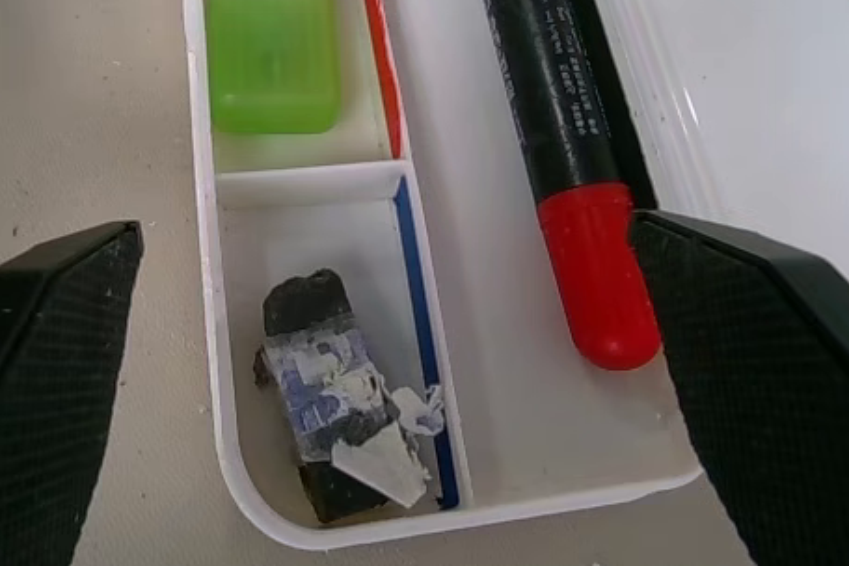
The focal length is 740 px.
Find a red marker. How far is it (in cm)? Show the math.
Location: (583, 200)
Endpoints: (512, 108), (594, 88)
Size in the image = √((594 − 512)² + (108 − 88)²) = 84 px
Real size ≈ 1.6 cm
Distance = focal length × real size ÷ size in the image = 740 × 1.6 ÷ 84 = 14.1 cm
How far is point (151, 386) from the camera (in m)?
0.14
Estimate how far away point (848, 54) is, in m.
0.12
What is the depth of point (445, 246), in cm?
14.7
